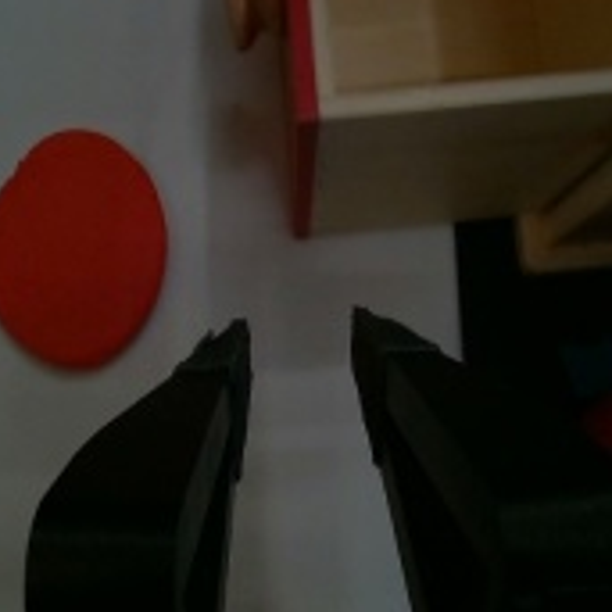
The camera sees the flat red dough disc seen at (80, 252) at a depth of 20.1 cm.
The camera sees the spot at pixel (241, 80) at a depth of 22.9 cm.
The camera sees the spot at pixel (73, 109) at a depth of 22.0 cm.
